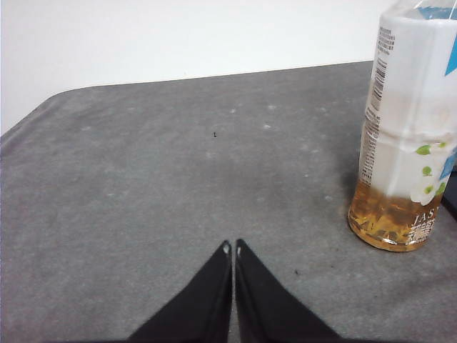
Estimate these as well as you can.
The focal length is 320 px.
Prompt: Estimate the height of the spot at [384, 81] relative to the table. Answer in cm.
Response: around 13.1 cm

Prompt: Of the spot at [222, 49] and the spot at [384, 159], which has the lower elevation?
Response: the spot at [222, 49]

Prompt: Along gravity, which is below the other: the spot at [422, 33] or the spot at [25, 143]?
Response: the spot at [25, 143]

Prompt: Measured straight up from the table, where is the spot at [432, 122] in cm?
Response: around 11.1 cm

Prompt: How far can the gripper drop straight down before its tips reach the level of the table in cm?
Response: around 11.5 cm

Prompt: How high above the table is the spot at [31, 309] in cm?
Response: around 0.0 cm

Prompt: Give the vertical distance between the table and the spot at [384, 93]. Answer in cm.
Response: around 12.2 cm

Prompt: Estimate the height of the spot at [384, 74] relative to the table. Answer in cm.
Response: around 13.5 cm

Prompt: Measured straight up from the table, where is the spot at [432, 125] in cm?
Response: around 10.8 cm

